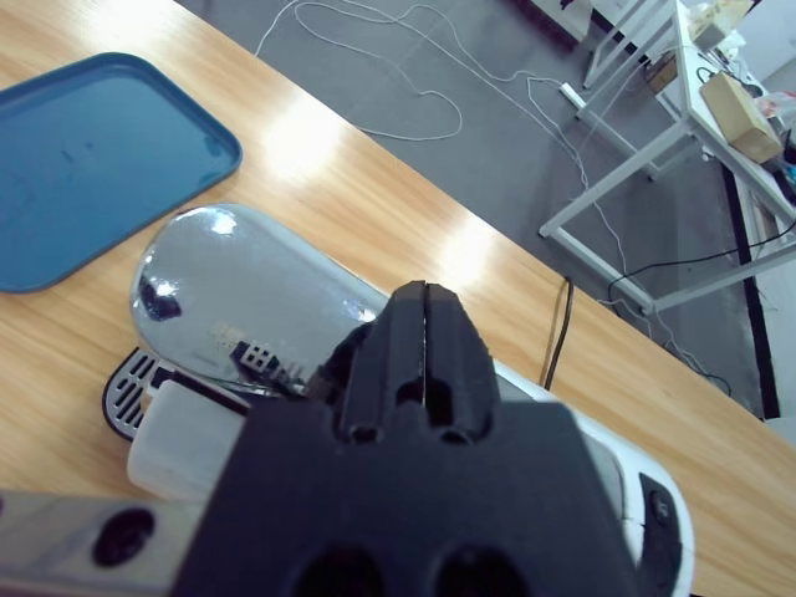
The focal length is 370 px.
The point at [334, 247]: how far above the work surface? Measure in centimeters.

0.0 centimeters

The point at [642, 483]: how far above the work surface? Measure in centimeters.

21.9 centimeters

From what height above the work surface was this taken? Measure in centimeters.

32.1 centimeters

